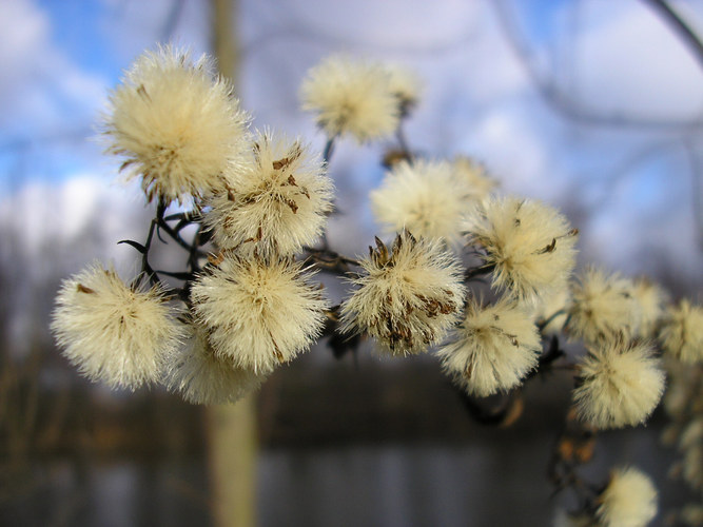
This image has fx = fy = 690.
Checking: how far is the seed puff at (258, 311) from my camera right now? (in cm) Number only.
7.4
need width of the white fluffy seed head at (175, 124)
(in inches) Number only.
0.6
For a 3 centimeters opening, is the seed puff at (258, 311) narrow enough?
yes
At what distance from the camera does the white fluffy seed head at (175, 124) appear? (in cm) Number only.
7.0
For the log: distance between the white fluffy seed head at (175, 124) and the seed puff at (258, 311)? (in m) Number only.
0.021
